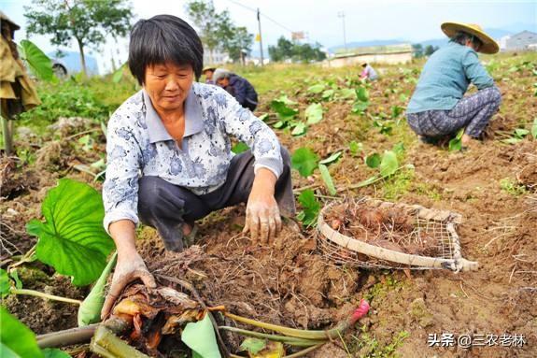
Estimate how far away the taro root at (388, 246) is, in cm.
176.5
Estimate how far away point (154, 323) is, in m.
1.32
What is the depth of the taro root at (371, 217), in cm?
193.4
